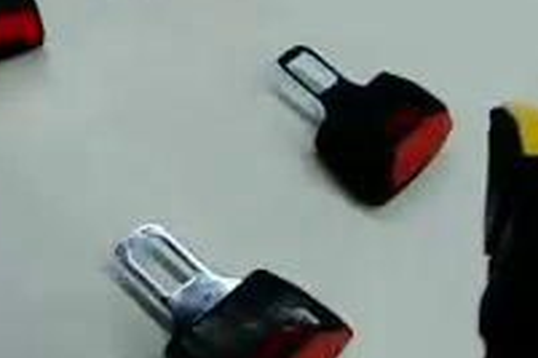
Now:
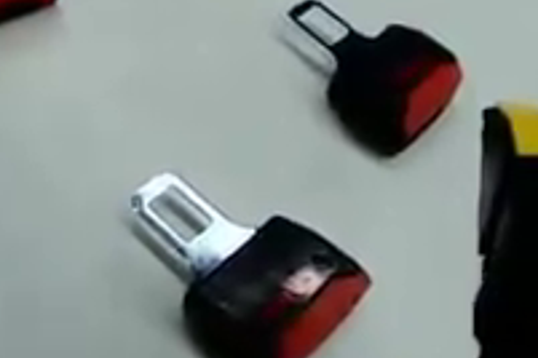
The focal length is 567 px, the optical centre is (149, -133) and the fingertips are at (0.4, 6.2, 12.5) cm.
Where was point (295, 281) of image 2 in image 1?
[276, 334]
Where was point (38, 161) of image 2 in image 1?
[24, 207]
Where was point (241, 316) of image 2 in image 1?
out of view
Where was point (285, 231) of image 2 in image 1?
[267, 284]
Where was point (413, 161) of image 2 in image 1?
[400, 211]
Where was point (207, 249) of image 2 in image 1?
[190, 300]
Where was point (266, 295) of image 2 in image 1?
[247, 346]
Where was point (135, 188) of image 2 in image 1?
[119, 238]
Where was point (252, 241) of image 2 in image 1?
[235, 293]
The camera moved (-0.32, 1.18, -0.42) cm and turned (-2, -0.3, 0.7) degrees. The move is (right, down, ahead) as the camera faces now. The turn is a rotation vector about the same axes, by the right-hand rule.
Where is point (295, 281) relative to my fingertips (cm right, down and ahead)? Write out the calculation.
Same point in image 1: (276, 334)
Lens distortion: too large to triangulate
Depth by eye ≈ 13.5 cm
Right of the camera ≈ 4.5 cm
Down from the camera ≈ 12.7 cm
Offset = (right, down, depth) - fingertips = (4.5, 12.7, 13.5) - (0.4, 6.2, 12.5) = (4.1, 6.5, 1.0) cm
Between the fingers? no
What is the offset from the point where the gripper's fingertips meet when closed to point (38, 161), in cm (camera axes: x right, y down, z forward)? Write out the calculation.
Same point in image 1: (24, 207)
Lens distortion: too large to triangulate
Depth by eye ≈ 20.2 cm
Right of the camera ≈ -4.4 cm
Down from the camera ≈ 11.8 cm
Offset = (right, down, depth) - fingertips = (-4.4, 11.8, 20.2) - (0.4, 6.2, 12.5) = (-4.8, 5.6, 7.7) cm
Between the fingers? no
